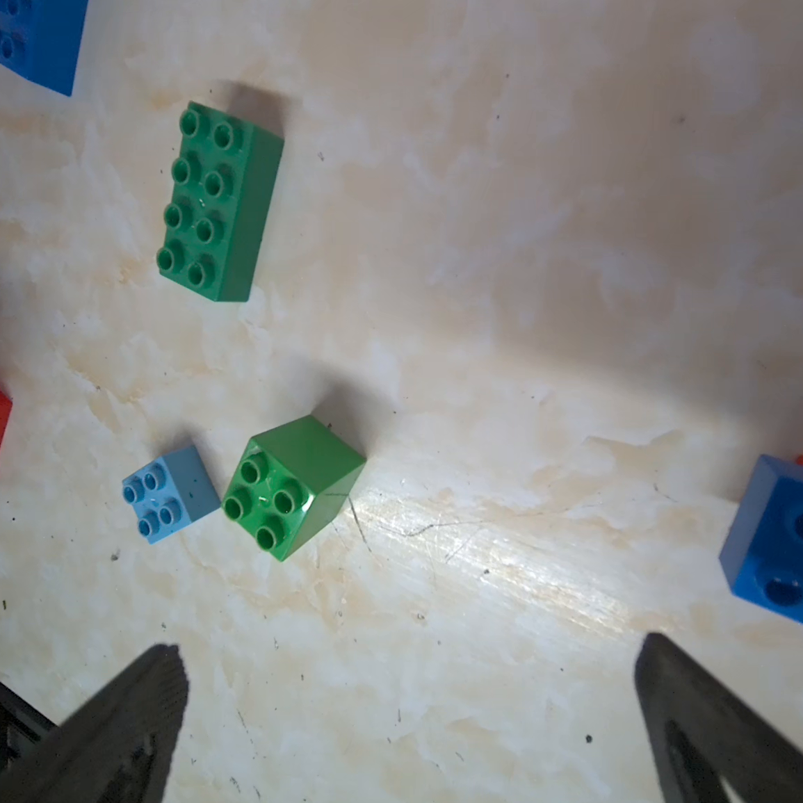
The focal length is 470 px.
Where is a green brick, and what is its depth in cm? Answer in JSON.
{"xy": [223, 172], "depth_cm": 17.6}
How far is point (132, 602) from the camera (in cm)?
26.4
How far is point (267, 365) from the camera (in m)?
0.21
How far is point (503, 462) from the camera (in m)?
0.17
